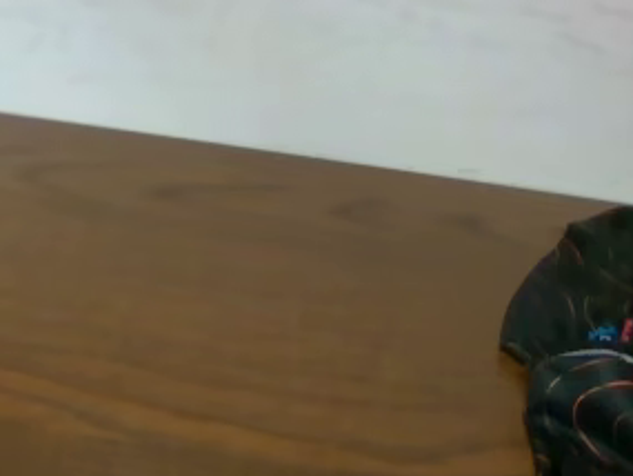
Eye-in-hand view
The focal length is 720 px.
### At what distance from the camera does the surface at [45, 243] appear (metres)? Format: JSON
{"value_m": 0.448}

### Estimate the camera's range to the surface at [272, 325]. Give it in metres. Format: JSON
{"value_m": 0.408}

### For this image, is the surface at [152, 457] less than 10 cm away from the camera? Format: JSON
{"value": false}

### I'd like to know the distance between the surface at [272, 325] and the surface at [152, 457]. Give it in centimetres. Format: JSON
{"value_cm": 11.6}

